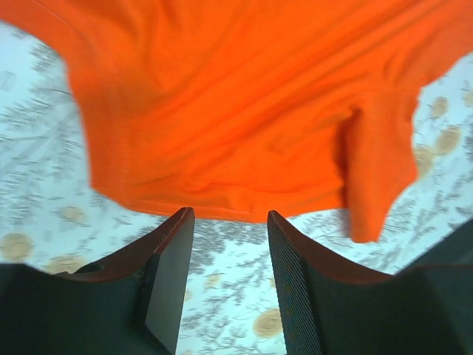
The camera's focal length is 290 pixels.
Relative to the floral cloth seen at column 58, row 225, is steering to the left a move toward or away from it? toward
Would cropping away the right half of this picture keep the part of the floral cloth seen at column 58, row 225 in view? yes
